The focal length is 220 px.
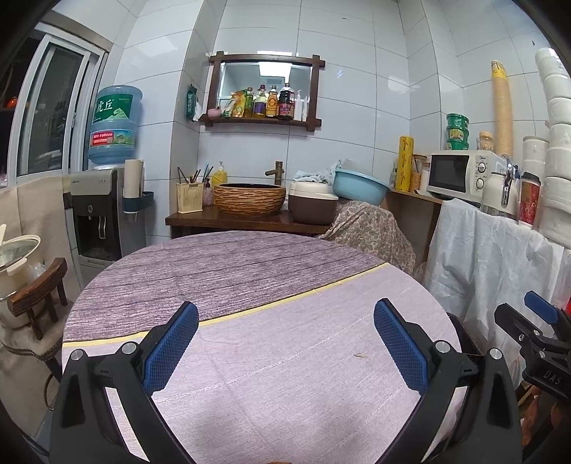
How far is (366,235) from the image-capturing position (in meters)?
1.011

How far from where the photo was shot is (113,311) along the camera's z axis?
0.888 feet

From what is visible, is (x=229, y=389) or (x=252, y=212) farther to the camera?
(x=252, y=212)

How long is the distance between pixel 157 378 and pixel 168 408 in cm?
17.4

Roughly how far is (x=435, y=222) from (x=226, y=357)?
126.5cm

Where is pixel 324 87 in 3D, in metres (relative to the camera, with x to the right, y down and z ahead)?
(0.254, -1.008, 1.197)

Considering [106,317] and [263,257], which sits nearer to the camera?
[106,317]

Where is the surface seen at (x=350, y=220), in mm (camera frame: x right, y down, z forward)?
(295, -87, 990)

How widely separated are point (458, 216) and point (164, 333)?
0.985m

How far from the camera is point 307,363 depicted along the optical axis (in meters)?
0.252

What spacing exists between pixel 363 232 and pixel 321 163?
595 mm

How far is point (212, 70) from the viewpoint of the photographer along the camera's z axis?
1093mm

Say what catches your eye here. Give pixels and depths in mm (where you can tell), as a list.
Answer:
- woven basin (250, 200): 984 mm
- small wooden stool (36, 303)
- round table (250, 271): 491 mm
- water dispenser (104, 214)
- brown pot (312, 207): 953 mm
- wooden counter (228, 221): 969 mm

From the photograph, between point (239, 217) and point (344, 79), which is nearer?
point (239, 217)

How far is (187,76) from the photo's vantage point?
84.1 centimetres

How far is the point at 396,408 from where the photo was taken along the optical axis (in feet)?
0.565

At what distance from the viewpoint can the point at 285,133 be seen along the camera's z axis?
128.8cm

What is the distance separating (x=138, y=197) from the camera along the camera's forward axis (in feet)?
2.547
